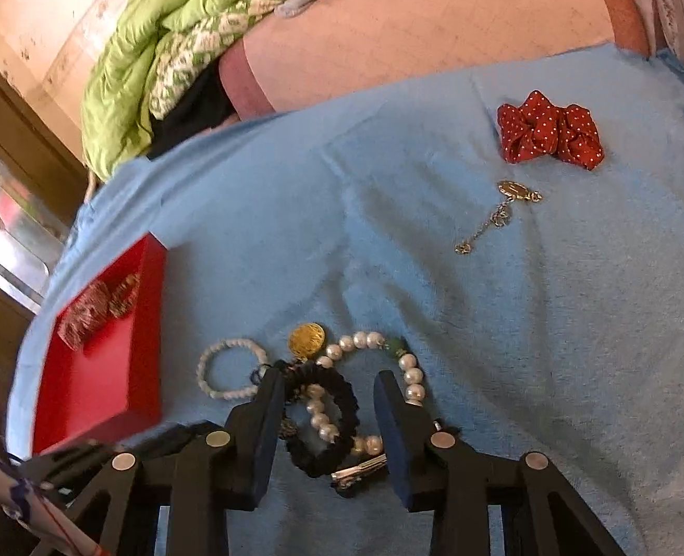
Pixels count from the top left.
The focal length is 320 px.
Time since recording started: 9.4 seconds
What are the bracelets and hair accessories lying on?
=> A blue cloth
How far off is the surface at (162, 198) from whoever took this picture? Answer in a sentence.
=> The estimated depth of the surface at (162, 198) from the camera is 458 millimeters.
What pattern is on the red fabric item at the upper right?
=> Dotted
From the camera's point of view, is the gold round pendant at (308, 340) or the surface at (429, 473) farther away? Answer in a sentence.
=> From the camera's viewpoint, the farther of the surface at (429, 473) and the gold round pendant at (308, 340) is the gold round pendant at (308, 340).
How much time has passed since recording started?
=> 9.4 seconds have passed since recording started.
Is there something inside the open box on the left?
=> Yes, there are items inside the box.
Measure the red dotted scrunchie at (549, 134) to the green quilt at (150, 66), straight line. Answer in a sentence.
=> As the crow flies, the red dotted scrunchie at (549, 134) to the green quilt at (150, 66) is 765 millimeters.
